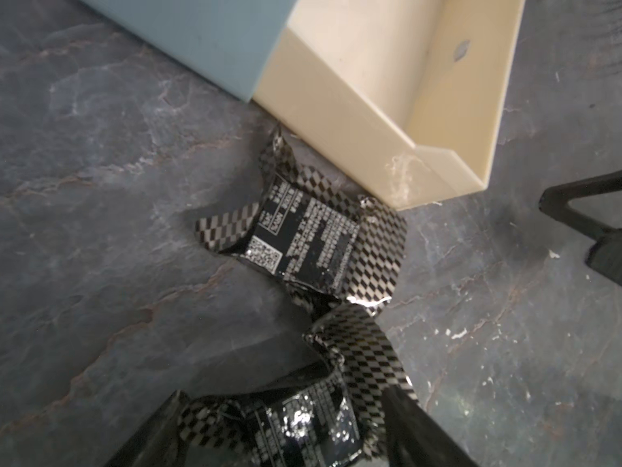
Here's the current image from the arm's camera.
Prompt: Please check if the fingers are aligned to the black checkered packet seen at (x=304, y=244) within 2 cm. Reply YES or NO.
Response: NO

Prompt: Determine the lateral and vertical displacement of the end effector required to align it with the open drawer seen at (x=329, y=122) in the gripper's own frame. Use centimetres. Digits only. Count left and up as positive.
Response: [-1.6, +8.1]

Prompt: How far is the black cookie packet seen at (x=300, y=429) displaced sideways from the gripper fingers (centimetres)? Digits only. Count left as positive.
Response: -0.4

Prompt: Depth of the black checkered packet seen at (x=304, y=244) from the viewer (centimetres)? Digits only.
Response: 10.4

Prompt: Would the gripper still be short of the open drawer seen at (x=329, y=122) after advancing 10 cm in the direction it points? Reply YES or NO.
Response: NO

